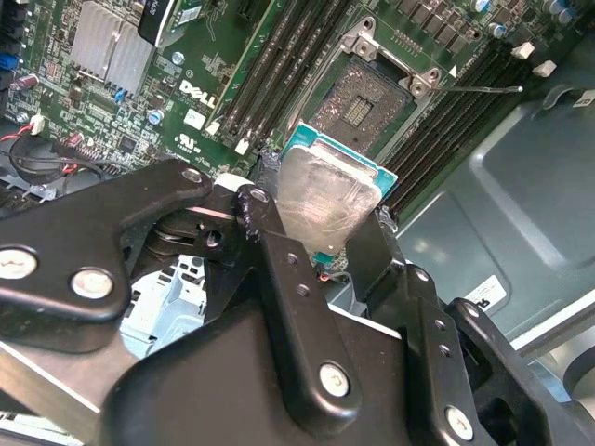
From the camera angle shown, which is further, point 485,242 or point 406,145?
point 406,145

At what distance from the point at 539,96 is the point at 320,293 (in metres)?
0.249

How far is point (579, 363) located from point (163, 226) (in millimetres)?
355

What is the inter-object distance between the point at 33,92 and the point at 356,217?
251 millimetres

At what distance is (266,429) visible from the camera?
5.6 centimetres

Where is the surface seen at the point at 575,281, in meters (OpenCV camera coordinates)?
(0.127, 0.027, 0.165)

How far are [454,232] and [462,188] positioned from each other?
37mm

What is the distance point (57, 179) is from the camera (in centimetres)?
28.2

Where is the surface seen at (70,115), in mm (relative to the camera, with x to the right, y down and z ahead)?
(-164, -77, 266)

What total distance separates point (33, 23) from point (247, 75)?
139 mm

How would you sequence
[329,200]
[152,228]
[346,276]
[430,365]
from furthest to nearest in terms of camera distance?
[346,276] → [329,200] → [152,228] → [430,365]

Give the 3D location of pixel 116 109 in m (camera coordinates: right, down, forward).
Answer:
(-0.128, -0.080, 0.262)

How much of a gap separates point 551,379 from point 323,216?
13.01 inches

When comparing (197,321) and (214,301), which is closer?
(214,301)

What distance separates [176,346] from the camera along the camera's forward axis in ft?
0.202

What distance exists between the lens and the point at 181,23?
0.600 feet

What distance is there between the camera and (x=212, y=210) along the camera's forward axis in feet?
0.345

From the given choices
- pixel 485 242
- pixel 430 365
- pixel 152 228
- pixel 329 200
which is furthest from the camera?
pixel 485 242

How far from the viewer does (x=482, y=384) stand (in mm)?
97

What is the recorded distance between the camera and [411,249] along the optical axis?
0.948ft

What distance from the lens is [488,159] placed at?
0.263m

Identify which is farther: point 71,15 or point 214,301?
point 71,15

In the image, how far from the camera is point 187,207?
9.9cm
